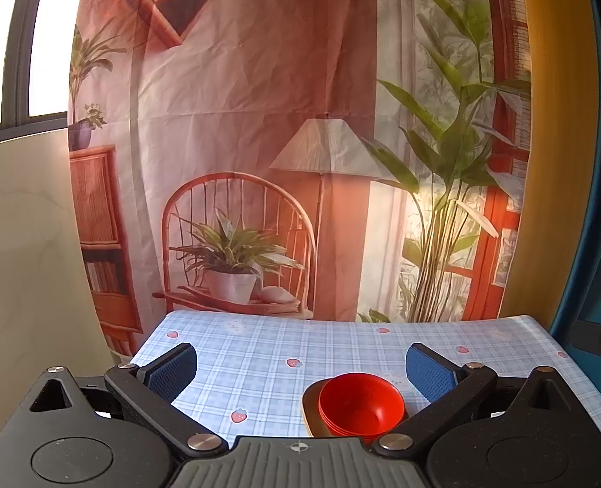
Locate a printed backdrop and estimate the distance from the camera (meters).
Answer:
(284,149), 0.665 meters

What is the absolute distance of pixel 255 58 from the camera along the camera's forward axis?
0.599 metres

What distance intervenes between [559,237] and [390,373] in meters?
0.609

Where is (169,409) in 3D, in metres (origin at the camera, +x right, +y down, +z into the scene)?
(-0.033, 0.040, 0.068)

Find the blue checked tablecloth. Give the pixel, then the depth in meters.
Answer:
(263, 367), 0.541 meters

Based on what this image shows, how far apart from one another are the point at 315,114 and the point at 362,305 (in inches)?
17.92

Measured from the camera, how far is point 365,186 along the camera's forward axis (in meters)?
0.674

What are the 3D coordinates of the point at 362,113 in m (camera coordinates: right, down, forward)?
(0.124, -0.267, 0.620)

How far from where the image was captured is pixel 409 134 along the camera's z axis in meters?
0.624

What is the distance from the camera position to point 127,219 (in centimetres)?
76.6

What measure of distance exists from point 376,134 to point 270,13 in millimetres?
346

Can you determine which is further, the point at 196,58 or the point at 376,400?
the point at 196,58

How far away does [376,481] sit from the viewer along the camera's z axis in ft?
0.149

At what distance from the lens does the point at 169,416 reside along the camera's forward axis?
0.065m

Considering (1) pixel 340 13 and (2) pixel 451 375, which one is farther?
(1) pixel 340 13

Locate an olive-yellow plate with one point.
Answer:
(313, 406)

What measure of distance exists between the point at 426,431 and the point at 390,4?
73.1 cm

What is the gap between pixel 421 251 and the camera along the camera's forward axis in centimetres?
70.8

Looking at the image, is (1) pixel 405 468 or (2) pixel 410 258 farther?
(2) pixel 410 258

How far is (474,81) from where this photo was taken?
1.827ft
